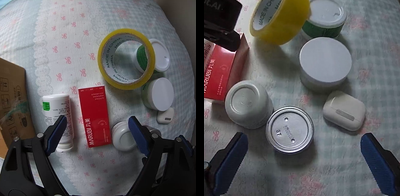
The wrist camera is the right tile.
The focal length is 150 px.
Q1. In terms of depth, which comes first from the camera: the white earbud case at (344, 114) or the silver tin at (289, 129)?
A1. silver tin

Q2. Roughly how far is the white earbud case at (344, 114) from the silver tin at (289, 129) in the actual scene (centimeters)?
A2. 7.4

Q3. What would you say the width of the silver tin at (289, 129) is (centimeters)?
A3. 5.3

